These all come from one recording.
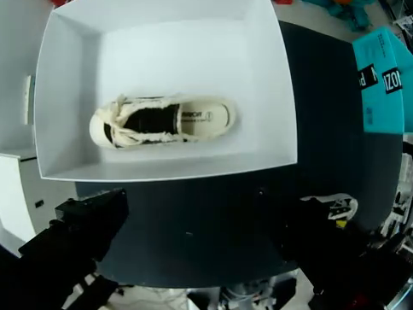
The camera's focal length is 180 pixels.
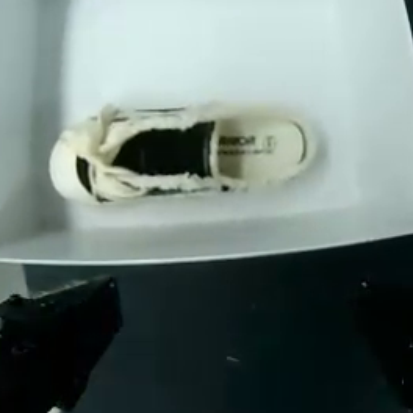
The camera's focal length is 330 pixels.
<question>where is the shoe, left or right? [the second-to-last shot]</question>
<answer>left</answer>
